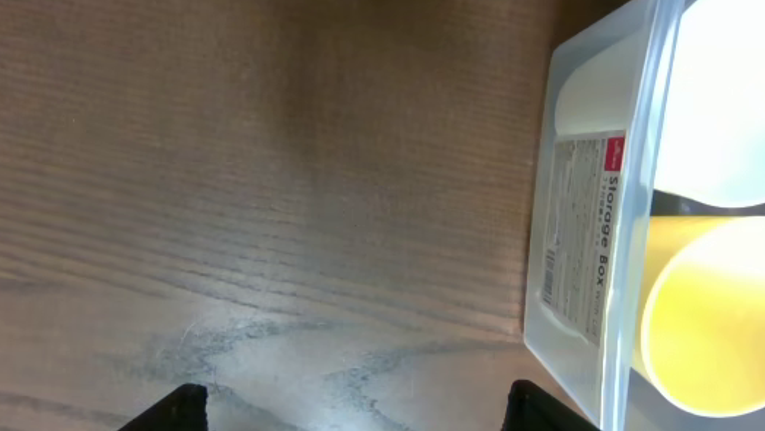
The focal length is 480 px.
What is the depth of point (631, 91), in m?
0.168
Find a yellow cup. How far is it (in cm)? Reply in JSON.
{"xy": [724, 310], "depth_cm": 20.2}
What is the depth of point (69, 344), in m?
0.247
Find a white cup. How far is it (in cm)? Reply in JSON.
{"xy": [733, 157], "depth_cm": 17.3}
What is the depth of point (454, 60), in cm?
23.7
